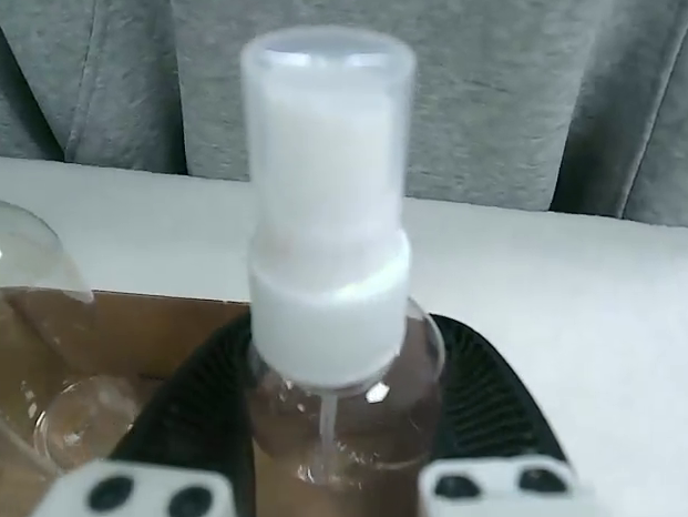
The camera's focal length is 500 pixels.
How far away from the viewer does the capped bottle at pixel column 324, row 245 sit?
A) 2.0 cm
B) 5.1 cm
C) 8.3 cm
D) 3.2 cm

C) 8.3 cm

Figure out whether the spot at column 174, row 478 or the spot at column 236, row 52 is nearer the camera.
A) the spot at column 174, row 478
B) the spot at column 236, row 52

A) the spot at column 174, row 478

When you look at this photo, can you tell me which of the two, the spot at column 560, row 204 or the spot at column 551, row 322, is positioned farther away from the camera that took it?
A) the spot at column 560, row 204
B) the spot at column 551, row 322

A) the spot at column 560, row 204

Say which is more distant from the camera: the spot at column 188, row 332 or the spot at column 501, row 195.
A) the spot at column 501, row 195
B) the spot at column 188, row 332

A) the spot at column 501, row 195

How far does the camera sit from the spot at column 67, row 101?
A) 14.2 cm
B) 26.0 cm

B) 26.0 cm

